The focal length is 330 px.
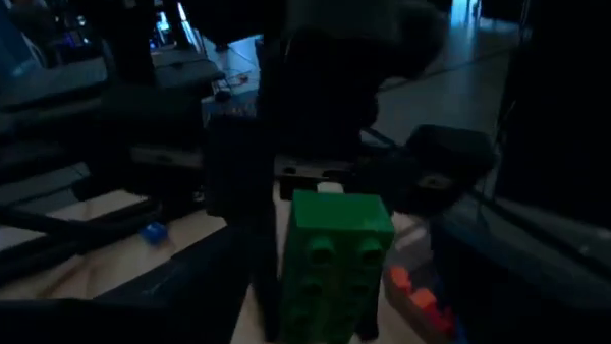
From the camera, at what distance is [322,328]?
120mm

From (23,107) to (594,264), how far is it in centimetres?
204.1

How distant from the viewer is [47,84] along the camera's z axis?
0.89 metres

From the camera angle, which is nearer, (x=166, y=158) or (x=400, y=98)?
(x=166, y=158)

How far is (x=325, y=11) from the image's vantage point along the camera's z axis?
12.7 cm

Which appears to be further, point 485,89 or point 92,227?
point 485,89

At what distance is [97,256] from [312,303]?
60.2cm

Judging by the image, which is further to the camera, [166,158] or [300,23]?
[166,158]

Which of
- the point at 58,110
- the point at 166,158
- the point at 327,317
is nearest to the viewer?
the point at 327,317

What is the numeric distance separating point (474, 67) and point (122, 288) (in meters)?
4.06

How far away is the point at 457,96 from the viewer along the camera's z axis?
2.92 metres

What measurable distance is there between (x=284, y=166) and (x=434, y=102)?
300.6 cm

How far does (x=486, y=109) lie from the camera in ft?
8.65

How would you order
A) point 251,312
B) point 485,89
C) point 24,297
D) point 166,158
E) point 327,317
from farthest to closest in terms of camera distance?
1. point 485,89
2. point 24,297
3. point 251,312
4. point 166,158
5. point 327,317

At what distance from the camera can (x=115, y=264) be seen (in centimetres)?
56.0

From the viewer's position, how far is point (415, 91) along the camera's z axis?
3.14m

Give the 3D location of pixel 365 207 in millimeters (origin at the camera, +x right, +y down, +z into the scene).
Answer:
(20, 12, 111)

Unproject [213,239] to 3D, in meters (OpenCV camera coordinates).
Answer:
(-0.025, 0.018, 0.089)

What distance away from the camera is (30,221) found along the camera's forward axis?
1.718ft

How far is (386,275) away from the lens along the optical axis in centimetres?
43.7

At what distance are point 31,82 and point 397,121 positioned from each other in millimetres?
2284

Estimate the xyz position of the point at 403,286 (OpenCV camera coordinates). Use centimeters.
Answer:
(12.4, 14.4, 40.9)
